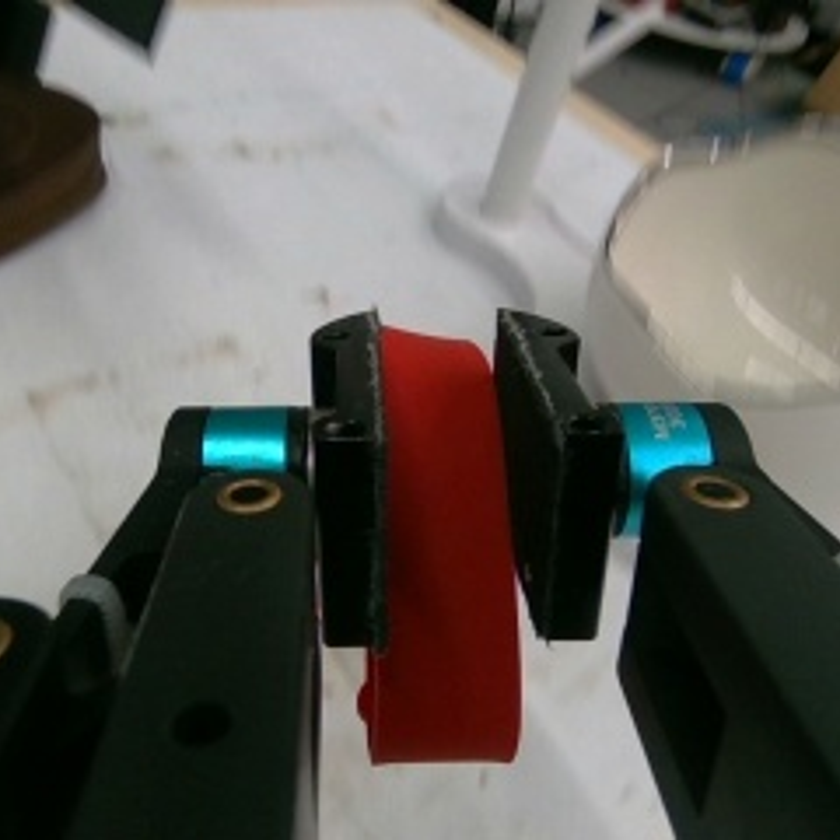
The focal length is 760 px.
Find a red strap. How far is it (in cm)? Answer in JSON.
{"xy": [442, 691], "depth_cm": 9.8}
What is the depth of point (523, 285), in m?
0.328
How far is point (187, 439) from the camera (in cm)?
8.8
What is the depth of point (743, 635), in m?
0.055
